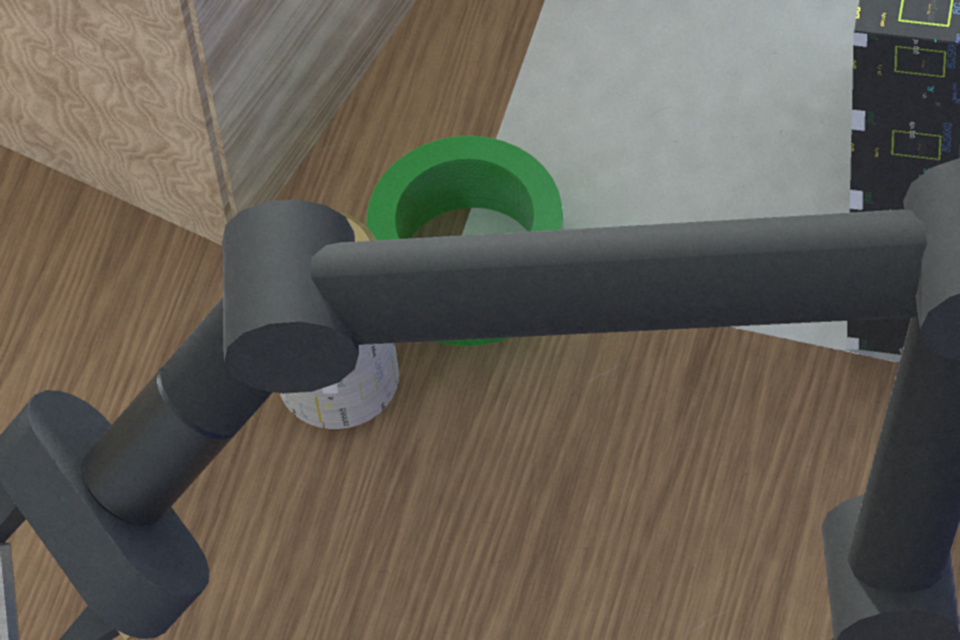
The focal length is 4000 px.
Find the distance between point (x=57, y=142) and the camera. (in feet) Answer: 7.4
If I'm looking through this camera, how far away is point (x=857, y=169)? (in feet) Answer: 6.6
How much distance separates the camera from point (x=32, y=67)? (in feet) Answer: 7.2
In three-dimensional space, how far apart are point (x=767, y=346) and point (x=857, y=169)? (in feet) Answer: 0.6
